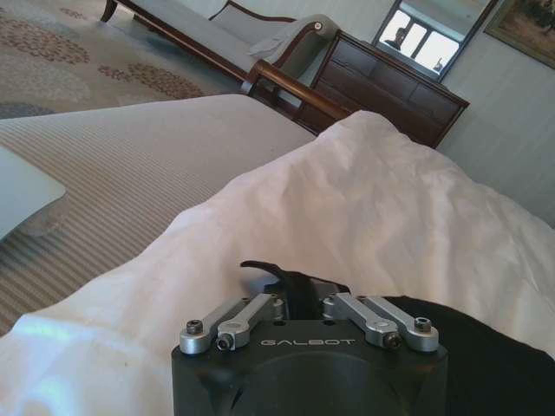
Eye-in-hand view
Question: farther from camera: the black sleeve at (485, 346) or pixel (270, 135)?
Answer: Looks like pixel (270, 135).

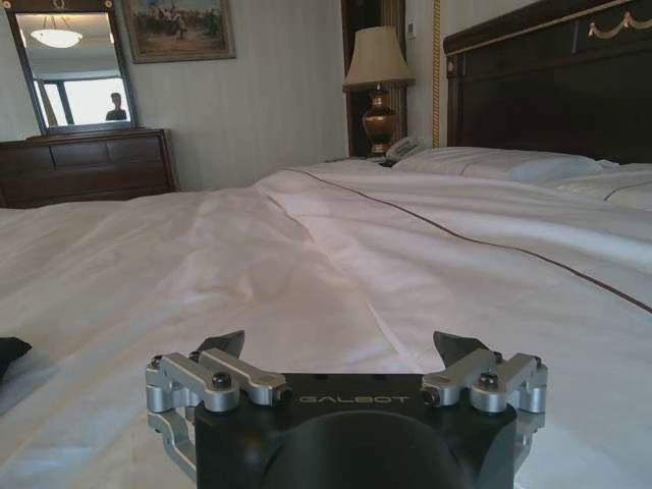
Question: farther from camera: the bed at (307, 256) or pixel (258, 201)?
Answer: Looks like pixel (258, 201).

